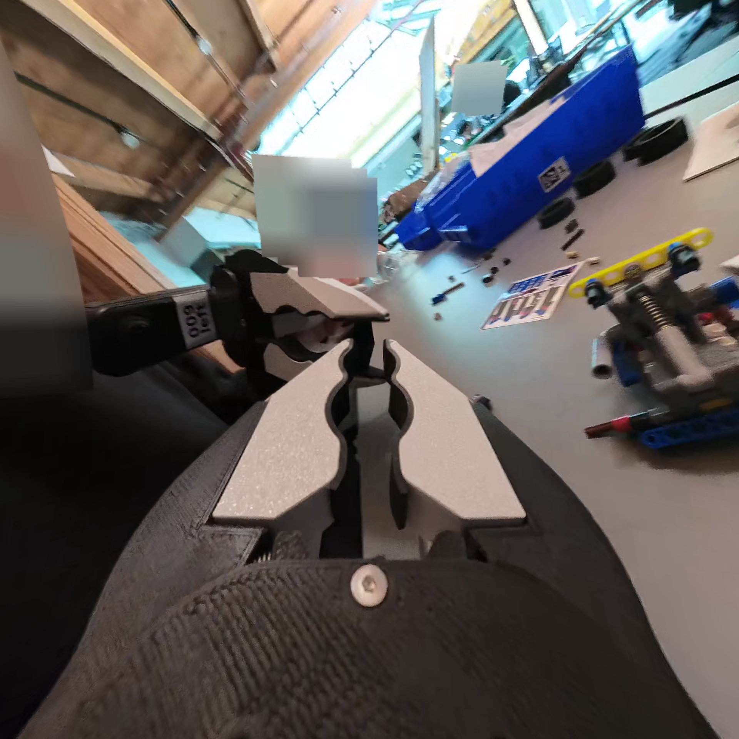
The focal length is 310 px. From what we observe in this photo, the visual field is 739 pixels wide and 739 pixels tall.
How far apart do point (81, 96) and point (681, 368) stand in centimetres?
464.8

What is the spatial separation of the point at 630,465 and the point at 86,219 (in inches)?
42.26

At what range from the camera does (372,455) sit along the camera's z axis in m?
0.299

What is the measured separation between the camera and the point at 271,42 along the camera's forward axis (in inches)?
143.71

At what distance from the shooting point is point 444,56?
448.1cm

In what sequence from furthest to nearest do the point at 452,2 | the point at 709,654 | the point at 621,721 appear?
the point at 452,2, the point at 709,654, the point at 621,721

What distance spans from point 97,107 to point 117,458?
4590 millimetres

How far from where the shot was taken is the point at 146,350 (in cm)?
19.7

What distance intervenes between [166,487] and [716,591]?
0.300 metres

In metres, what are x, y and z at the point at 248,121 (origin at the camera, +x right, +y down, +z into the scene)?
(-1.647, -3.375, 4.218)

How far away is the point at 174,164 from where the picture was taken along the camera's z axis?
437.0cm

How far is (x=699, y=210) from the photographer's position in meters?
0.241

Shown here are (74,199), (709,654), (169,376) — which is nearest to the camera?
(709,654)

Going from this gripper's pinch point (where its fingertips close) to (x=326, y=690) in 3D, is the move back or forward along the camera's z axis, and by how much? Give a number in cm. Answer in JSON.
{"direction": "back", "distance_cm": 11.3}

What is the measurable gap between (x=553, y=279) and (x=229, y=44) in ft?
17.131

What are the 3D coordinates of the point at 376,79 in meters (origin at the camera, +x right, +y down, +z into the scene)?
(0.112, -4.557, 4.872)

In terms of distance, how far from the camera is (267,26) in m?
3.715

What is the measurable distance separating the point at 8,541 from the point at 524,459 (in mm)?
254

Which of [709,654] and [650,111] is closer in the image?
[709,654]

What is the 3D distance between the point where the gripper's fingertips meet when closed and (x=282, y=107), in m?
5.643

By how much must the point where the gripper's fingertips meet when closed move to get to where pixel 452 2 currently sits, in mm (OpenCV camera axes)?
(1141, -5051, 4131)

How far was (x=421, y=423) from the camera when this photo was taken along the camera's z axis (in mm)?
86

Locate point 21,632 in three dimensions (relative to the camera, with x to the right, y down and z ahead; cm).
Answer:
(-16.6, 12.5, 14.8)

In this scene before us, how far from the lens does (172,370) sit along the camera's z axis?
36.8 cm

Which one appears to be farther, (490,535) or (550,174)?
(550,174)

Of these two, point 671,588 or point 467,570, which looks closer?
point 467,570

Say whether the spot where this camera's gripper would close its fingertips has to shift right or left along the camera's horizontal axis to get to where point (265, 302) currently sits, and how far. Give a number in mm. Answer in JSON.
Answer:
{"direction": "left", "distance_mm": 66}
